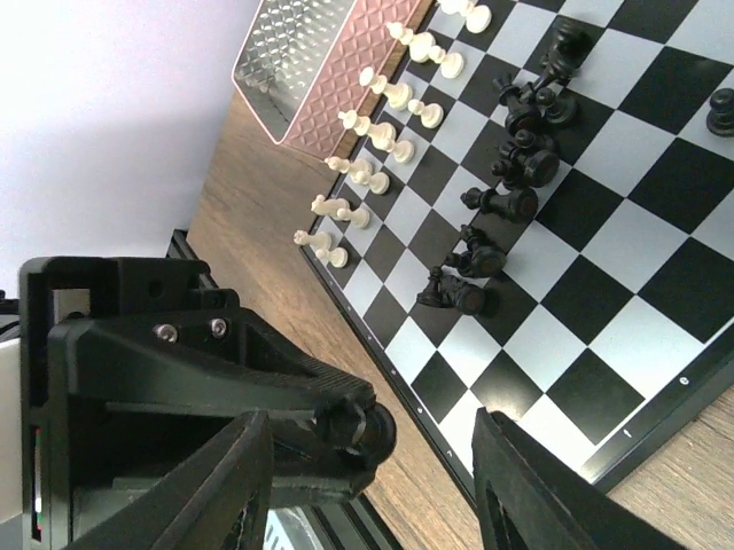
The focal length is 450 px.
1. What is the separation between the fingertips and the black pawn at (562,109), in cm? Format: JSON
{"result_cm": 20.0}
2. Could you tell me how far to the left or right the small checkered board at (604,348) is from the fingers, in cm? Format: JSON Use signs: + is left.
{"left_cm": -10.6}
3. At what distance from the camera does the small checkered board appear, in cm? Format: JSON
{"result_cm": 20.2}
